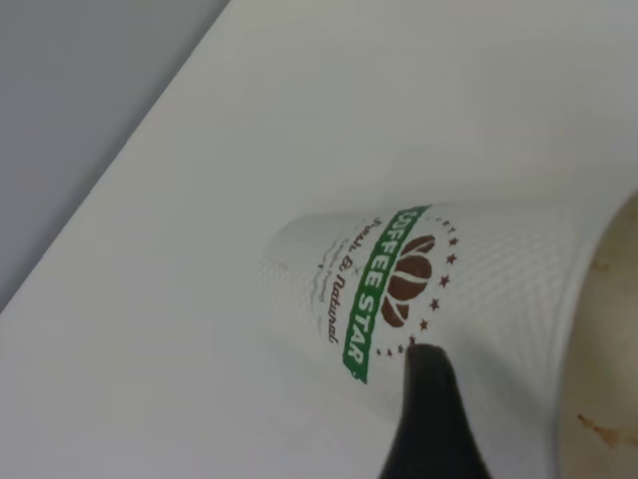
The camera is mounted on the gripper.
Question: which one is more distant the point at x=230, y=27 or the point at x=373, y=49
Answer: point at x=230, y=27

Question: What is the distance between the camera and the point at x=14, y=375 in mm?
Answer: 444

Question: What's the distance to the point at x=198, y=219 from the camera position in mm?
Answer: 350

Question: How big is the depth gap between the point at x=165, y=187 and the point at x=358, y=445 in mm?
Answer: 107

Question: how about the point at x=447, y=107, is it farther than 100 mm from the camera
(Y/N)
Answer: Y

